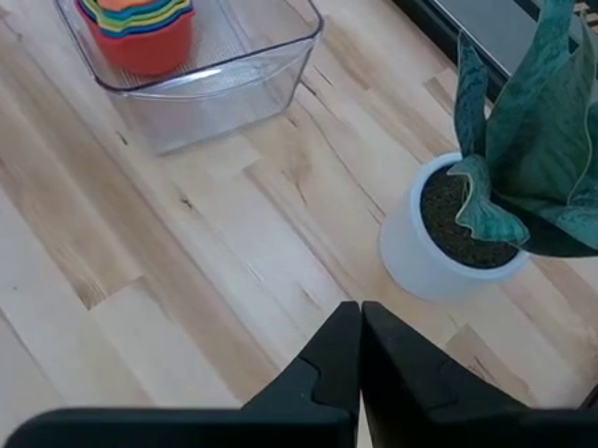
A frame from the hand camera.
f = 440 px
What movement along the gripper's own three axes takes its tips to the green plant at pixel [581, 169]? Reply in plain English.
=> 101mm to the right, 21mm up and 92mm forward to reach the green plant at pixel [581, 169].
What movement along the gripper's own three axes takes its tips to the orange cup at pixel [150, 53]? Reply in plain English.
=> 151mm to the left, 79mm up and 292mm forward to reach the orange cup at pixel [150, 53].
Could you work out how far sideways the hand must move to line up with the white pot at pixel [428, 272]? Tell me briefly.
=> For the white pot at pixel [428, 272]: 65mm to the right.
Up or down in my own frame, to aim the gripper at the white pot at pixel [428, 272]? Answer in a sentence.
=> To aim directly at the white pot at pixel [428, 272], the end effector must shift, in its own frame, down.
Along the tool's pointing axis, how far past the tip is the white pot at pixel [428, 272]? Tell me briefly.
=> Around 189mm to go.
